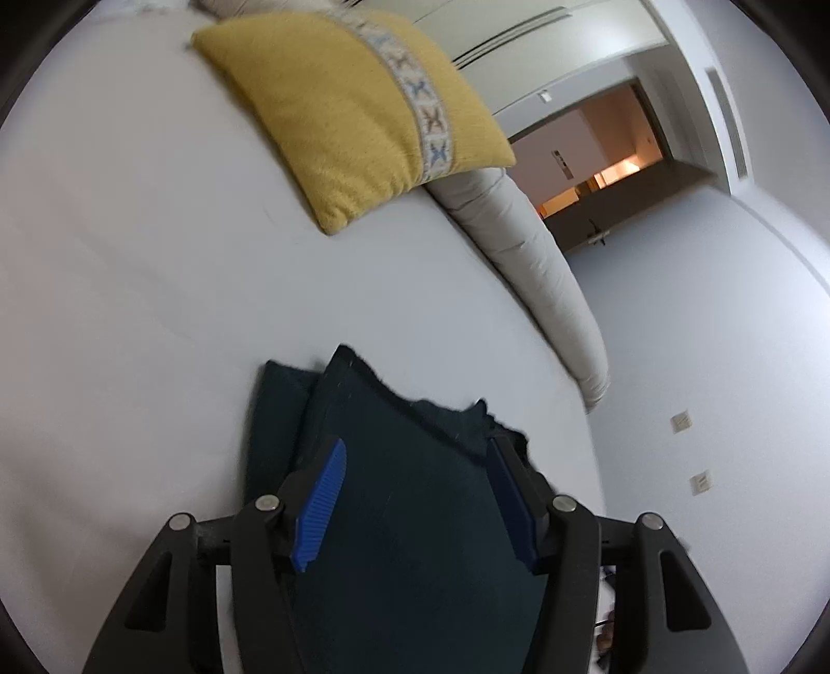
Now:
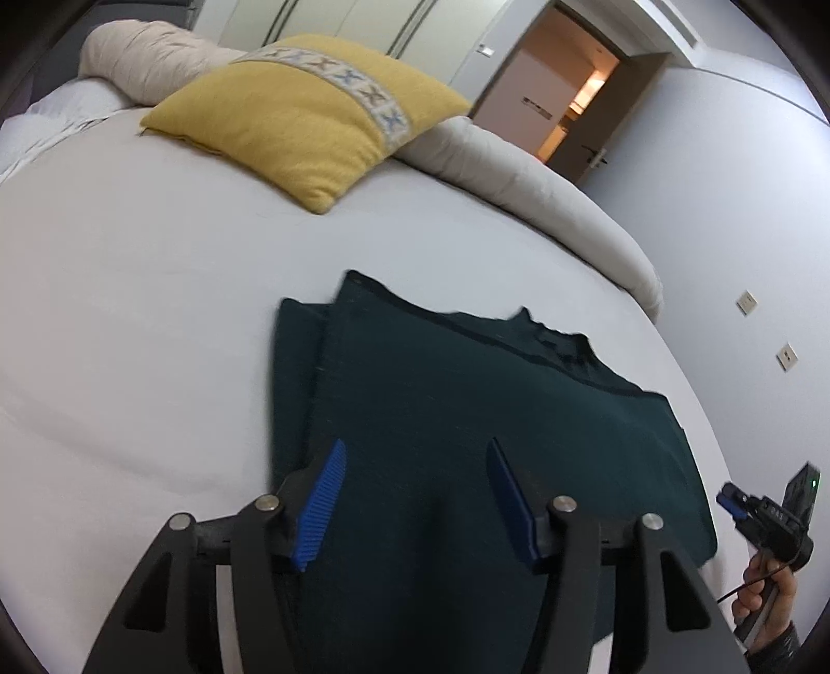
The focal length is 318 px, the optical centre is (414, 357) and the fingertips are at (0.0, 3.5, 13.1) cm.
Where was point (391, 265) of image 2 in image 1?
[379, 327]
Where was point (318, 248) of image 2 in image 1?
[315, 280]
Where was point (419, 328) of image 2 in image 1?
[390, 419]
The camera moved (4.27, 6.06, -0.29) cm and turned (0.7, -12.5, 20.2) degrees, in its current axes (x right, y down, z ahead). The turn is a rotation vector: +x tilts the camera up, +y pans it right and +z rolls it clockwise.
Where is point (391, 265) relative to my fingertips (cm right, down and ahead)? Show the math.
Same point in image 1: (379, 327)
Lens distortion: small
Without the rotation = (379, 327) rotated by (-0.7, 12.5, -20.2) degrees = (440, 333)
Parallax in y = 333 − 265 = 68 px
Pixels from centre = 333 − 357 = -24 px
Depth = (focal length × move down − pixels from centre × move ahead) ÷ parallax = (318 × 6.06 − (-24) × (-0.29)) ÷ 68 = (1927.08 − 6.96) ÷ 68 = 1920.12 ÷ 68 = 28.2 cm
Right of the camera ≈ -2.1 cm
Down from the camera ≈ -8.4 cm
Offset = (right, down, depth) − fingertips = (-2.1, -8.4, 28.2) − (0.0, 3.5, 13.1) = (-2.1, -11.9, 15.1) cm
Would the fingertips close on that exact spot? no
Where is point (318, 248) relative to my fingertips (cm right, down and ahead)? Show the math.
Same point in image 1: (315, 280)
Lens distortion: too large to triangulate
Depth ≈ 25.1 cm
Right of the camera ≈ -8.2 cm
Down from the camera ≈ -9.3 cm
Offset = (right, down, depth) − fingertips = (-8.2, -9.3, 25.1) − (0.0, 3.5, 13.1) = (-8.2, -12.8, 12.0) cm
Would the fingertips close on that exact spot? no
